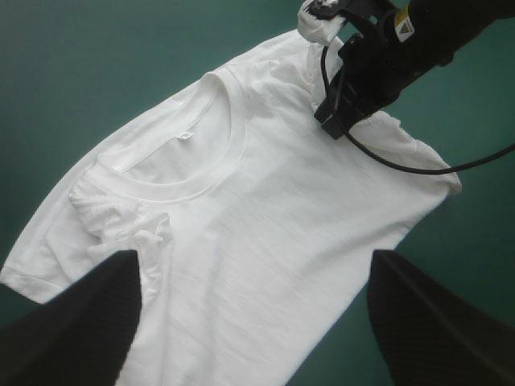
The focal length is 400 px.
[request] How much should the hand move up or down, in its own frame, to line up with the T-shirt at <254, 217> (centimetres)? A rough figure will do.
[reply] down 12 centimetres
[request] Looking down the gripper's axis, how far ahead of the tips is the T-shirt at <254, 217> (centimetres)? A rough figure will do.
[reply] 28 centimetres
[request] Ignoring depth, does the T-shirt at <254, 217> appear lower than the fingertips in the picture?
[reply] no
